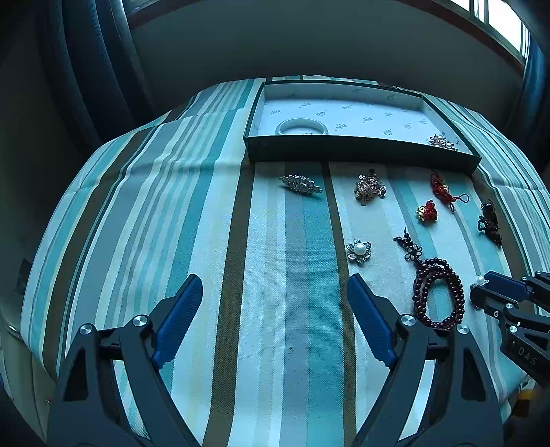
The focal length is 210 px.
From where the camera stands, is the surface at <200, 278> or the surface at <389, 64> closer? surface at <200, 278>
How far from the camera would you say the surface at <427, 367> is? In inches, please. 3.9
The surface at <337, 321> from the surface at <200, 278>, distance? In inches, please. 4.4
what depth is the surface at <337, 321> at
In inches, please. 5.3
Check whether the distance from the camera to the surface at <396, 306> is below 9 inches. yes
Distance, the surface at <389, 64> to the surface at <301, 326>? In inches, please. 36.4
Nearer to camera: the surface at <277, 166>, or the surface at <301, 326>? surface at <301, 326>
